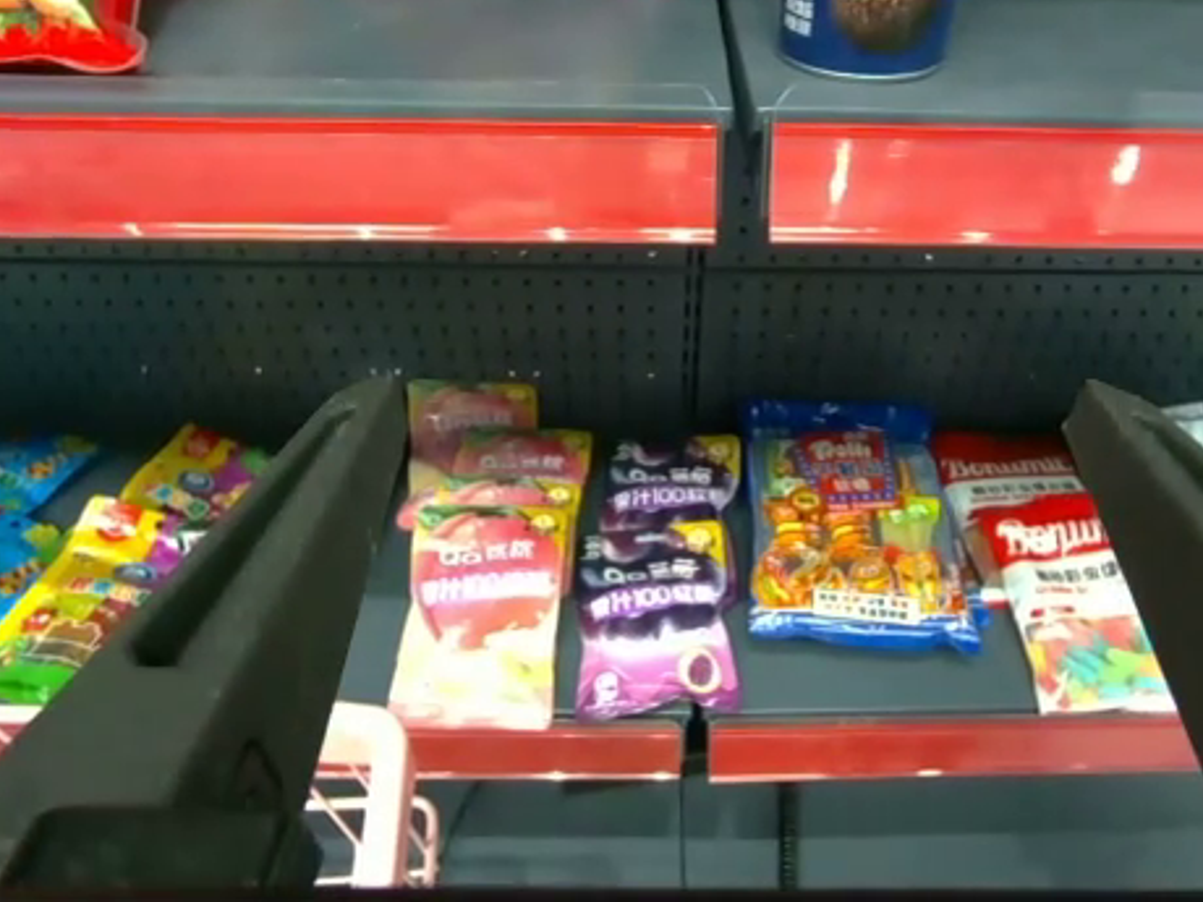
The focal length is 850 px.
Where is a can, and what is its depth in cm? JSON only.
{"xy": [869, 9], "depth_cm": 29.4}
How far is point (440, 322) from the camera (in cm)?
68.8
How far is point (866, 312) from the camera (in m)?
0.69
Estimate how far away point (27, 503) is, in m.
0.71
